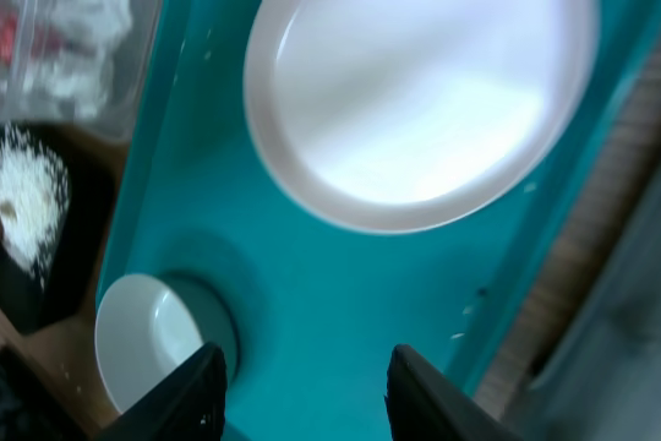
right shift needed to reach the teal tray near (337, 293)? Yes.
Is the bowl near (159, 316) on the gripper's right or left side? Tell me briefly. Left, as far as I can tell.
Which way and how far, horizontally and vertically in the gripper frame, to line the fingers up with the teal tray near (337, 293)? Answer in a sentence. It's 0.020 metres to the right and 0.080 metres down in the gripper's frame.
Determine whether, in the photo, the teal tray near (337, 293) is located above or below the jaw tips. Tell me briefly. The teal tray near (337, 293) appears above the jaw tips in the photo.
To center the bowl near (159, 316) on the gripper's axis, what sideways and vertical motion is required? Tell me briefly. Move 0.124 metres to the left and 0.143 metres down.
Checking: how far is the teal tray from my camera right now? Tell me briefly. Depth: 0.259 metres.
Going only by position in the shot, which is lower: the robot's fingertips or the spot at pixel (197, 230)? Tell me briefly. In the shot, the robot's fingertips appear lower than the spot at pixel (197, 230).
